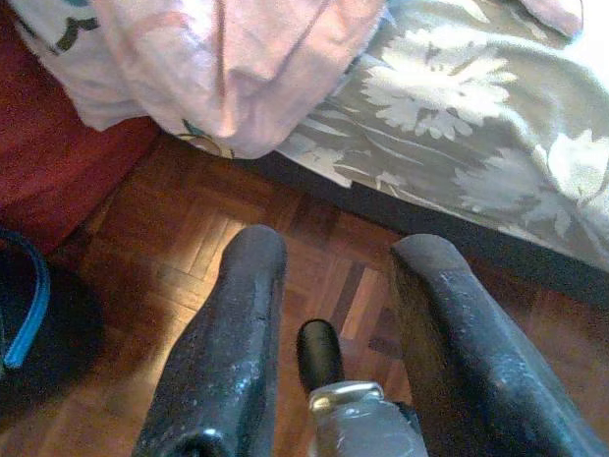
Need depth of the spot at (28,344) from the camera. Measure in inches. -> About 15.4 in
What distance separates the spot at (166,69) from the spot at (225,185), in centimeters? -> About 40.4 cm
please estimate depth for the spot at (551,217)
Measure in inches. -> About 14.5 in
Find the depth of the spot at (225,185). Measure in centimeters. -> About 70.6 cm
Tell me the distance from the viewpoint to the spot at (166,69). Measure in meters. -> About 0.306 m
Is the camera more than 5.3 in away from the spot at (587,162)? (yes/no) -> Yes
